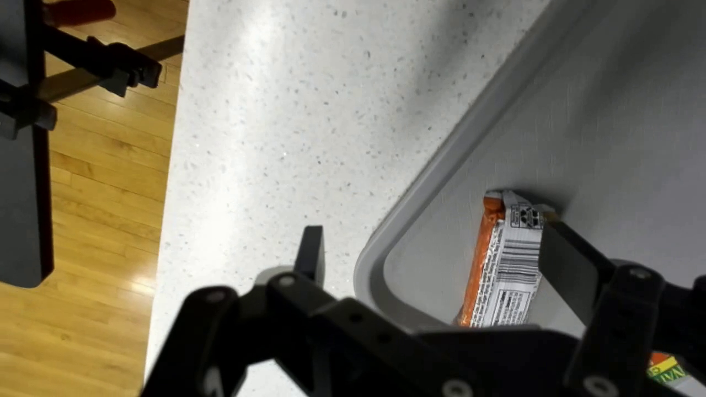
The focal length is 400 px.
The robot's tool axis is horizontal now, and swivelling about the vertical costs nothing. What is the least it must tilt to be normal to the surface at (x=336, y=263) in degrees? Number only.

90

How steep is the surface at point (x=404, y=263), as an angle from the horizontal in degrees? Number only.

1

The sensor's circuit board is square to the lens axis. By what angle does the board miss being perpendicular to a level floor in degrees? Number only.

59

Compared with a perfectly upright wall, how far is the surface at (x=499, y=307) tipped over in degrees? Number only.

87

